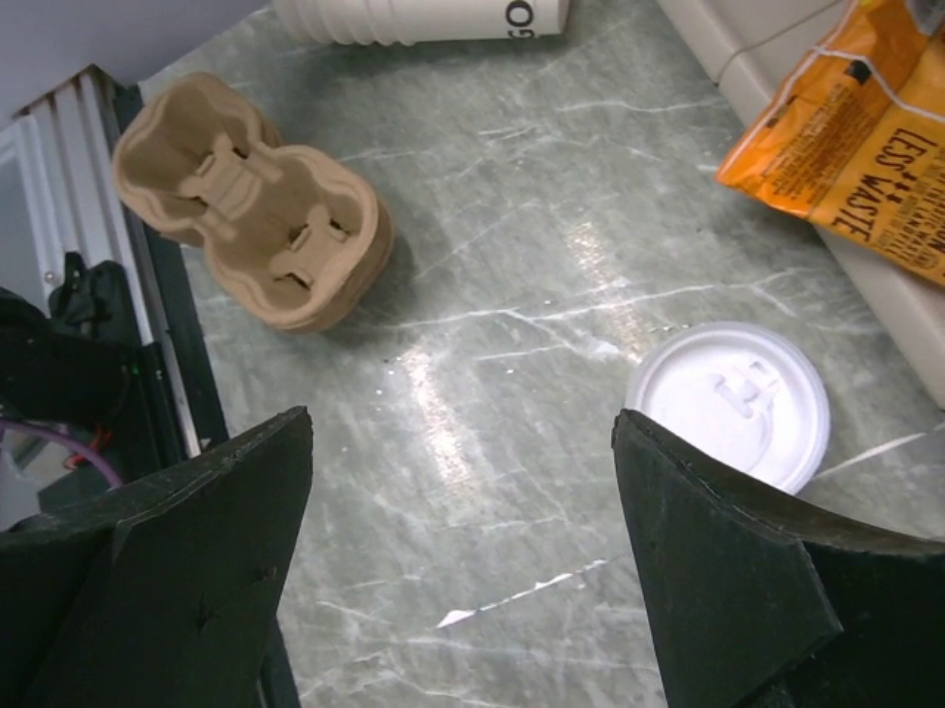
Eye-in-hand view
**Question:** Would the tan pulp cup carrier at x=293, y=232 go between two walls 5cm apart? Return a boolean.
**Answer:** False

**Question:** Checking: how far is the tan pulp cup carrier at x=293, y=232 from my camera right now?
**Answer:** 39.3cm

